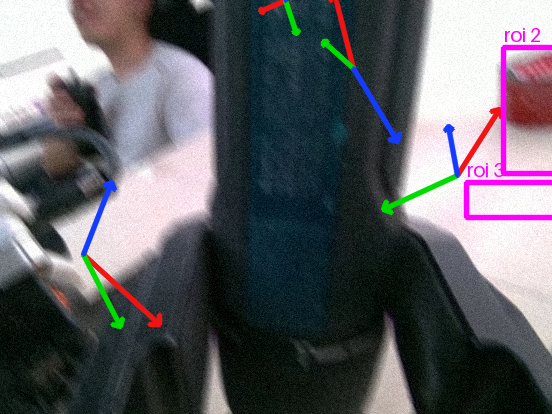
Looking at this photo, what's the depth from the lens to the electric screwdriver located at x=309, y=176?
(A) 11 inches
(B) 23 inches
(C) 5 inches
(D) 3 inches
D
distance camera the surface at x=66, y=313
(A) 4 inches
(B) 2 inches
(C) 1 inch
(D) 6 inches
D
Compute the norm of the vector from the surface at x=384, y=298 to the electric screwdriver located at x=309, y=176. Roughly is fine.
1 inch
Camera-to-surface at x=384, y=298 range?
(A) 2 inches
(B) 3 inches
B
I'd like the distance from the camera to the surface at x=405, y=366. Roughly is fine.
3 inches
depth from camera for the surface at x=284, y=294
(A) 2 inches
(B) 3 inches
B
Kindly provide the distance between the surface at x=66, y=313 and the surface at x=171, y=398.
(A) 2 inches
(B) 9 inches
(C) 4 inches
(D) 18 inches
C
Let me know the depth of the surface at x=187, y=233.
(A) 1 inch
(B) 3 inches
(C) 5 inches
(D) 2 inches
B
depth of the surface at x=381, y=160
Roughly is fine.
3 inches
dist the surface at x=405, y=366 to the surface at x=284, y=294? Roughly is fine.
1 inch
